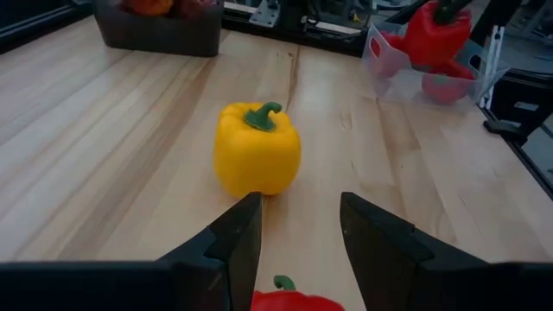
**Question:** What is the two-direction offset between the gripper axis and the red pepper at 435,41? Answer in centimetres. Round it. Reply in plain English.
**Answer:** In the tool frame, pointing the fingers straight at the red pepper at 435,41 calls for a shift of 21 centimetres to the right and 8 centimetres up.

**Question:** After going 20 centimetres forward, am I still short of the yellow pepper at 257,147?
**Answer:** No

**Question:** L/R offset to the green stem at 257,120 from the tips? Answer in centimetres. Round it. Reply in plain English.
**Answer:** Measured sideways from the fingers, the position of the green stem at 257,120 is 3 centimetres to the left.

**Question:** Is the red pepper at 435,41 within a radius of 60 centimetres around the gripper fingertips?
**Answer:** Yes

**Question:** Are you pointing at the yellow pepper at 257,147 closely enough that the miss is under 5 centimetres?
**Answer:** Yes

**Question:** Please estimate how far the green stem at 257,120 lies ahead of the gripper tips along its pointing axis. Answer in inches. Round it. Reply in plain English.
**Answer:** The green stem at 257,120 lies ahead of the gripper tips, along the gripper axis, by 5 inches.

